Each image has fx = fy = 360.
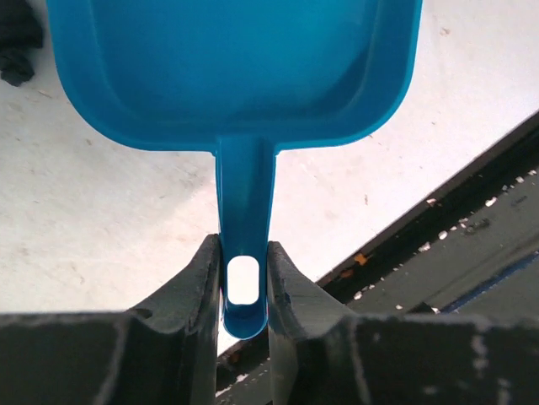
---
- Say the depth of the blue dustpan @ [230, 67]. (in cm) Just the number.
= 13.0
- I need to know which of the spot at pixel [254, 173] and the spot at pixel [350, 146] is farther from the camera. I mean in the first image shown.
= spot at pixel [350, 146]
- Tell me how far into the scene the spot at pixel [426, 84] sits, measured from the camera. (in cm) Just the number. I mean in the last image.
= 18.8
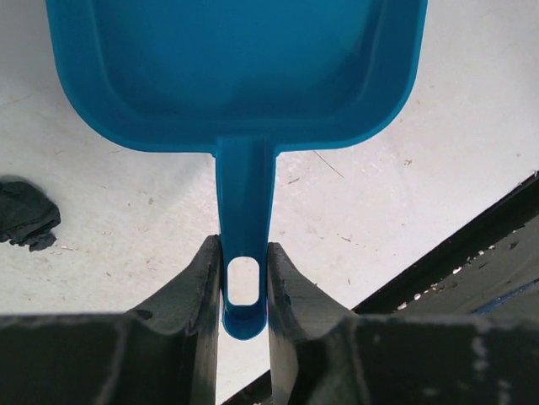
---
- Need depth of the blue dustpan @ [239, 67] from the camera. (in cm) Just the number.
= 13.4
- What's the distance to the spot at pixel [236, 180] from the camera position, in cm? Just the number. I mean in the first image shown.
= 12.6
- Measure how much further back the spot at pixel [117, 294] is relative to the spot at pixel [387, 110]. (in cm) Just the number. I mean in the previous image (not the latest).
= 10.0
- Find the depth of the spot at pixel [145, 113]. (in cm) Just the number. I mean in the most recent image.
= 13.0
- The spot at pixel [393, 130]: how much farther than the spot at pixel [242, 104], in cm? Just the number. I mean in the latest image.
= 5.1
